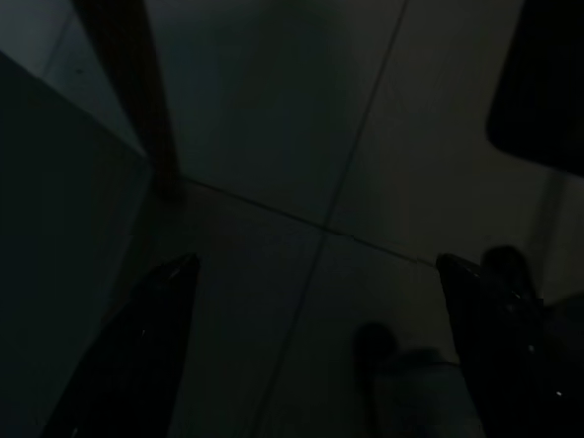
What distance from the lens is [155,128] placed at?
18.19 inches

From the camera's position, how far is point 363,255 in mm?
698

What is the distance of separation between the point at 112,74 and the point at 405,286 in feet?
1.81

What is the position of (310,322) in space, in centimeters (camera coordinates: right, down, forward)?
(3.3, 18.1, 68.5)

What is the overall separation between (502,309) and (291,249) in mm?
626

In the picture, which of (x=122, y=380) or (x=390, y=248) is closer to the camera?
(x=122, y=380)

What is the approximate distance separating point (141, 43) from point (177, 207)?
416mm

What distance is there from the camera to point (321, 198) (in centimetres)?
71.5

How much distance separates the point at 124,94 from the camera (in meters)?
0.39

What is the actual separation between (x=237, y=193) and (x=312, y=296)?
0.23 m

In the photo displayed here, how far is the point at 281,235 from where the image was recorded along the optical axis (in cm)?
70.9

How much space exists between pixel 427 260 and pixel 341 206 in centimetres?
17.9

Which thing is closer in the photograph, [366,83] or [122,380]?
[122,380]

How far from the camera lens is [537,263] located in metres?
0.69

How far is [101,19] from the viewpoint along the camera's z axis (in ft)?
0.97

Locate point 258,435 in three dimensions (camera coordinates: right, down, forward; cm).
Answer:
(-5.7, 36.8, 66.1)

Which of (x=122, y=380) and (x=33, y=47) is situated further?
(x=33, y=47)

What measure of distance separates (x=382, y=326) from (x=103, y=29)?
0.59 m

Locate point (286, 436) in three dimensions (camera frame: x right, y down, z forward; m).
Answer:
(-0.010, 0.369, 0.660)

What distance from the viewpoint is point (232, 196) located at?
72.4 centimetres

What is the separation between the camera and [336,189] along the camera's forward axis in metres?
0.72
